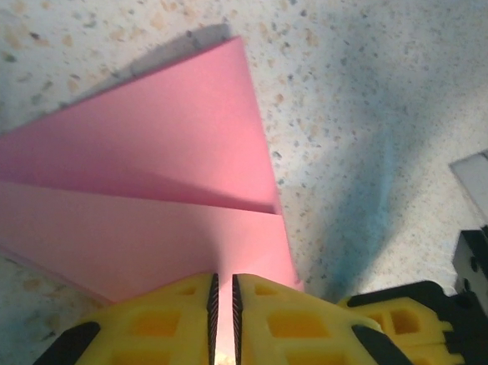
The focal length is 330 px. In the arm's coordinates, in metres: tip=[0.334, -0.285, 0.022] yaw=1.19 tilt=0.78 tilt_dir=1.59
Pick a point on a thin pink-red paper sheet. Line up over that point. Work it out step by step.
Thin pink-red paper sheet: pixel (138, 189)
Spot straight below the gripper: (203, 275)
Gap right in the picture ≈ -0.020 m
Gap up in the picture ≈ 0.031 m
Picture right, in the arm's axes = (cos(yaw), sin(yaw)) = (cos(1.19), sin(1.19)) = (0.372, 0.928)
Picture up, in the arm's axes = (-sin(yaw), cos(yaw)) = (-0.928, 0.372)
Move = gap right × picture right + gap up × picture up = -0.020 × (0.372, 0.928) + 0.031 × (-0.928, 0.372) = (-0.036, -0.007) m
Goal = tip + move = (0.334, -0.285) + (-0.036, -0.007) = (0.298, -0.292) m
Distance to move = √((-0.036)² + (-0.007)²) = 0.037 m
Lined up to begin with (within 0.02 m)? 0.037 ≥ 0.02, so no
